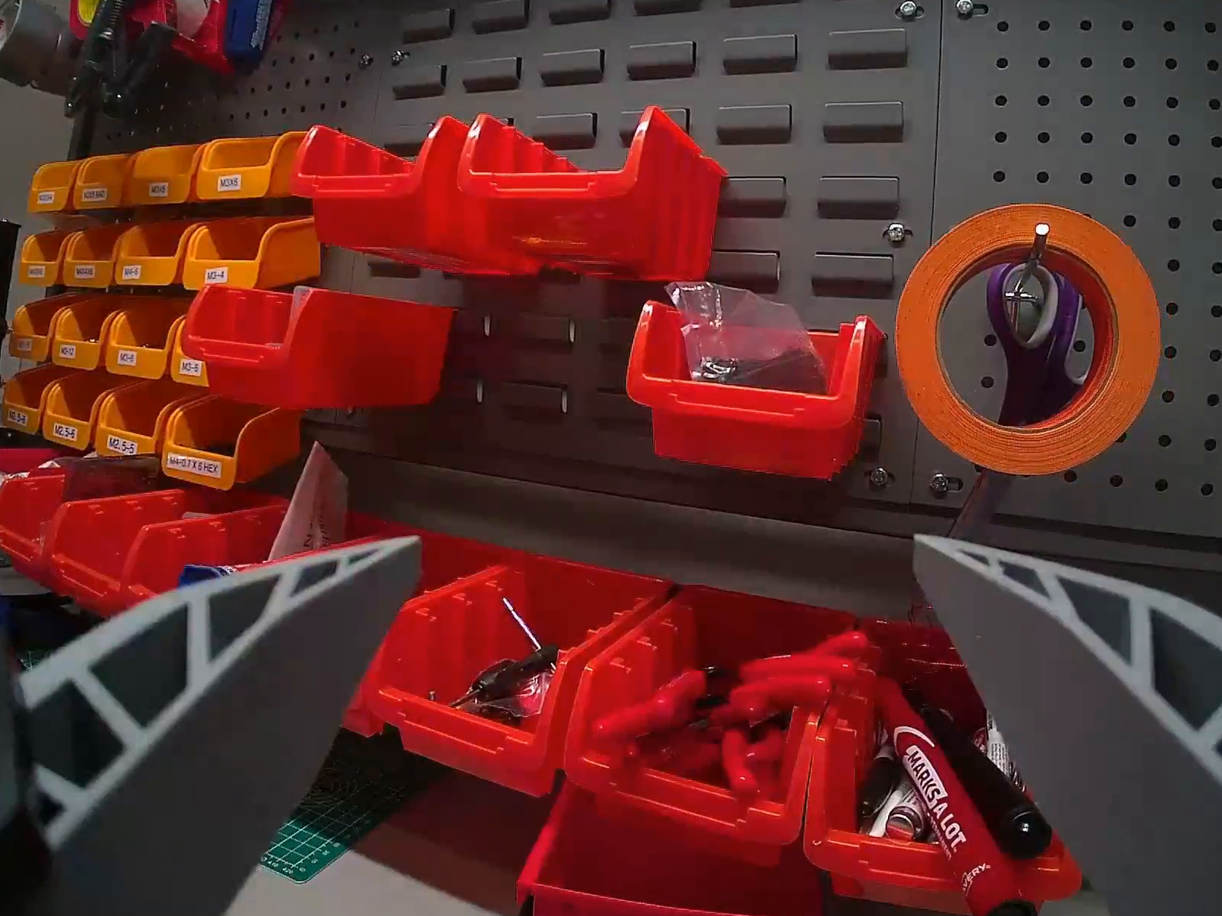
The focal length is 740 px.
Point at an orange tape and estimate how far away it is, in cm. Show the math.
Location: (1110, 279)
Edge pixels: (1027, 205), (1027, 474)
Size in the image = 474 - 205 = 269 px
Actual size ≈ 11.6 cm
Distance = focal length * actual size / size in the image = 740 * 11.6 / 269 = 31.9 cm
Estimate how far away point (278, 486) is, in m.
0.603
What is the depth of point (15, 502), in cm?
50.7
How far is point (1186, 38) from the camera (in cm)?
40.7
